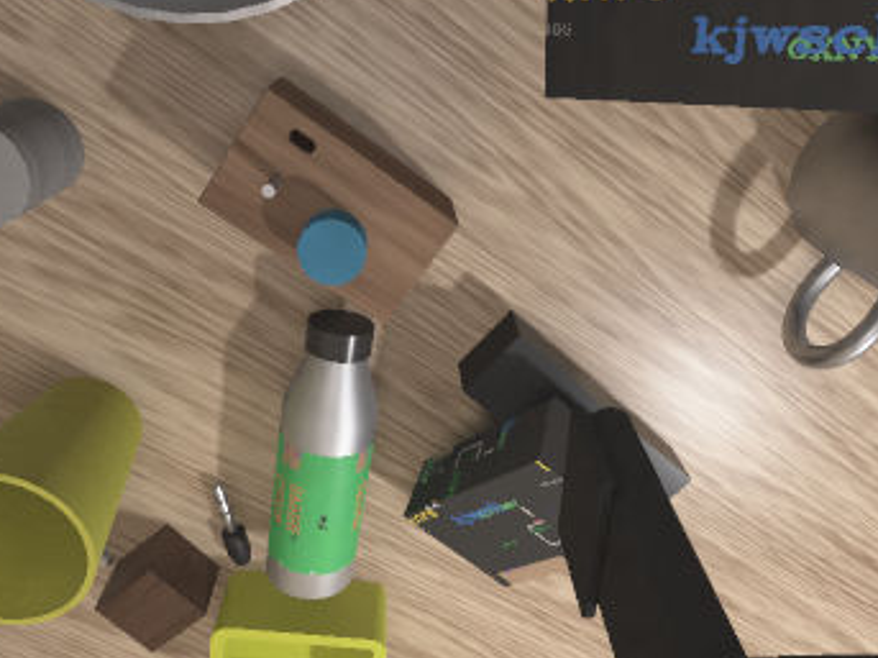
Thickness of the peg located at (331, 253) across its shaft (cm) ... 2.6 centimetres
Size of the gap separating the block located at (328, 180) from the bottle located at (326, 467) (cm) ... 1.1 centimetres
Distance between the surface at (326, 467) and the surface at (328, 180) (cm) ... 12.9 centimetres
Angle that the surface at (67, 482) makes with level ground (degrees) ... 84 degrees
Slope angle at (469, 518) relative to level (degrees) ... 31 degrees
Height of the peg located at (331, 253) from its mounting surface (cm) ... 1.6 centimetres
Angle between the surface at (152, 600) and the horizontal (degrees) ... 0 degrees
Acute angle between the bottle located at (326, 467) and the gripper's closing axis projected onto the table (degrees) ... 81 degrees
